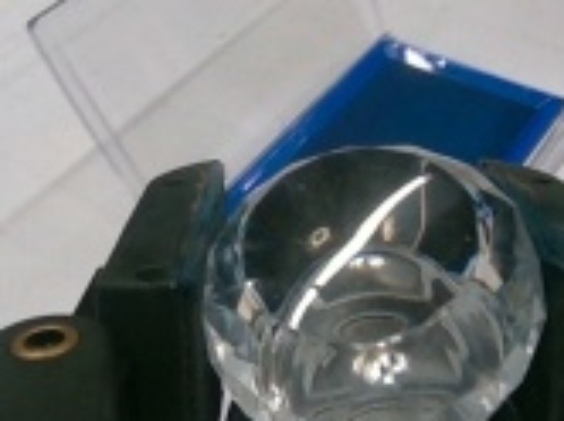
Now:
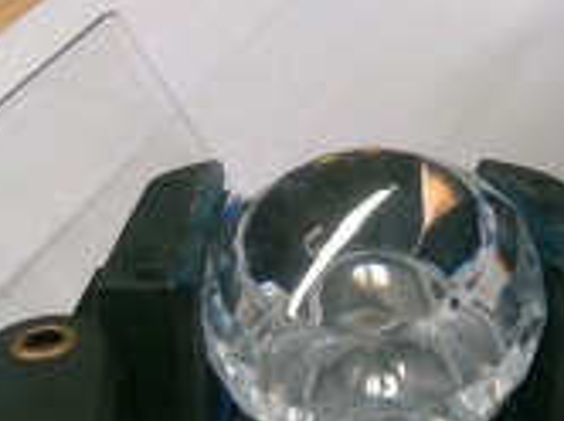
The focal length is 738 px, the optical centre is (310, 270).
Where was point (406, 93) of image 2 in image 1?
out of view
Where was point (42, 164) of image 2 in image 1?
out of view
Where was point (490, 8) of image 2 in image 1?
out of view
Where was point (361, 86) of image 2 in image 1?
out of view
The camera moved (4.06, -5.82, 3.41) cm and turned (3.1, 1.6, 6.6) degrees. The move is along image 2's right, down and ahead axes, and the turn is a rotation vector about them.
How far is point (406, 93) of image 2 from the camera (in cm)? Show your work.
In image 1: out of view, so can't triangulate
Depth ≈ 34.4 cm
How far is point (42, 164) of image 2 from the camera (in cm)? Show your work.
In image 1: out of view, so can't triangulate
Depth ≈ 23.2 cm
